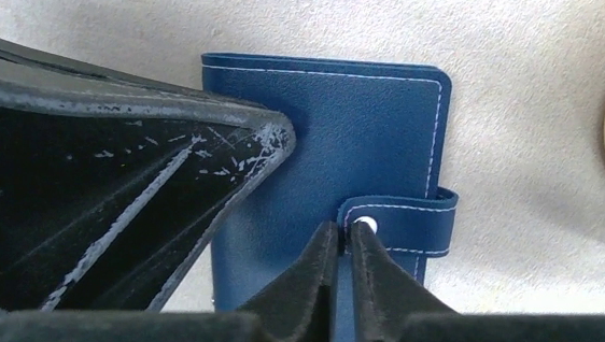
1. Check whether the distance from the camera to the surface at <233, 165> is below 9.4 cm.
no
2. The surface at <543, 107> is how far from the camera?
14.9 cm
3. Is the surface at <259, 161> out past 30 cm from the camera?
no
4. Looking at this photo, is the surface at <505, 271> farther from the camera than the surface at <151, 265>?
yes
5. Taking depth into account, what's the distance between the surface at <151, 265> and the surface at <520, 290>?
13.6 cm
6. camera to the surface at <78, 53> distance pls
16.0 cm
